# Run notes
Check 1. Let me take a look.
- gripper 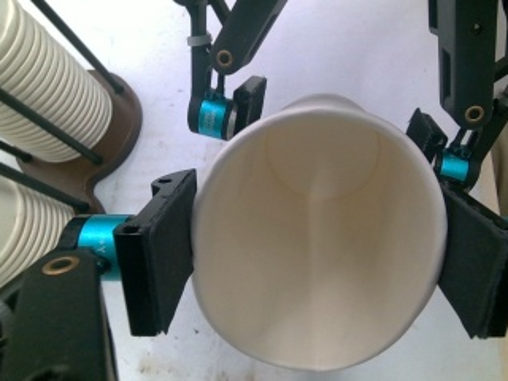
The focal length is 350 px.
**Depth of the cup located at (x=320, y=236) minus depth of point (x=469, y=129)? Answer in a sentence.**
Measured from the camera, the cup located at (x=320, y=236) sits behind point (x=469, y=129) by 3.7 centimeters.

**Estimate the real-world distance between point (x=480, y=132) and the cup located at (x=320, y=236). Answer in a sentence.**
As the crow flies, point (x=480, y=132) to the cup located at (x=320, y=236) is 6.8 centimeters.

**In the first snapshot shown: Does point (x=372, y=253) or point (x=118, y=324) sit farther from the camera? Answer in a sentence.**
Checking point (x=372, y=253) against point (x=118, y=324), the farther from the camera turns out to be point (x=118, y=324).

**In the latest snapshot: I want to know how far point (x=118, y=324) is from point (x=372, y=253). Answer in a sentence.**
The real-world distance between point (x=118, y=324) and point (x=372, y=253) is approximately 19.2 centimeters.

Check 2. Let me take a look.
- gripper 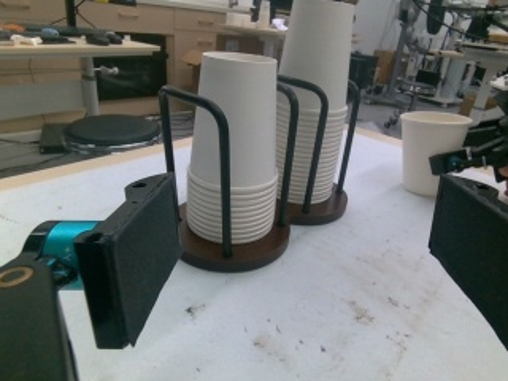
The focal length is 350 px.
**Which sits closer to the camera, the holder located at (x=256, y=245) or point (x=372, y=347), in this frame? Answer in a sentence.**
Comparing how far the holder located at (x=256, y=245) and point (x=372, y=347) are from the camera, the nearer is point (x=372, y=347).

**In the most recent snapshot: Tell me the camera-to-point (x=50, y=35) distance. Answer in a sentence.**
Point (x=50, y=35) lies at roughly 138.6 centimeters from the camera.

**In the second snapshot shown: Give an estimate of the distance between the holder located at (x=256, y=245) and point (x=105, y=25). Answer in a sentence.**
Measured point to point, the holder located at (x=256, y=245) and point (x=105, y=25) are 250.6 centimeters apart.

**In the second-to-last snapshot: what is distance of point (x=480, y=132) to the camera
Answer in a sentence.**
The camera sees point (x=480, y=132) at a depth of 11.0 centimeters.

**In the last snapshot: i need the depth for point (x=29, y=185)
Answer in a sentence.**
The distance from the camera to point (x=29, y=185) is 36.4 centimeters.

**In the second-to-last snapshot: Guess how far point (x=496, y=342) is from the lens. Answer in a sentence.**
The distance between the lens and point (x=496, y=342) is 18.8 centimeters.

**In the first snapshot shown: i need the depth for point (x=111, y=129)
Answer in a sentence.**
Point (x=111, y=129) is at a depth of 27.8 centimeters.

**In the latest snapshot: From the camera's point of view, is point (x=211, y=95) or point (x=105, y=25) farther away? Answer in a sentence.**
Comparing point (x=211, y=95) and point (x=105, y=25), the more distant object is point (x=105, y=25).

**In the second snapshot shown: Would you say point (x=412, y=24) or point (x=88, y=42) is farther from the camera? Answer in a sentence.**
Between point (x=412, y=24) and point (x=88, y=42), the greater distance from the camera belongs to point (x=412, y=24).

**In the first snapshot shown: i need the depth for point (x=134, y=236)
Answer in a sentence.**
The distance from the camera to point (x=134, y=236) is 7.1 centimeters.

